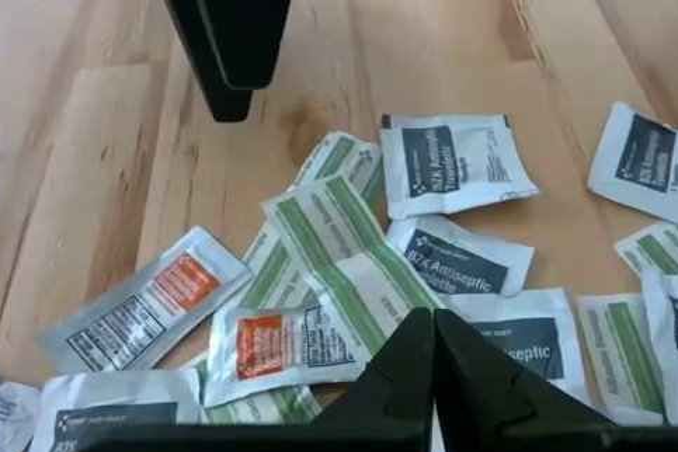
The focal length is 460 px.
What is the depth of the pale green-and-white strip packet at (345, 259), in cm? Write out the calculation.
Physical span ≈ 3.3 cm
Edges: (310, 286), (382, 232)
Span in the image = √((382 - 310)² + (286 - 232)²) = 90 px
Depth = focal length × physical span / span in the image = 460 × 3.3 / 90 = 16.9 cm
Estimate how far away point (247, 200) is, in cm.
18.0
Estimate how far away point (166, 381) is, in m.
0.143
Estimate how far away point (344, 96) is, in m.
0.207
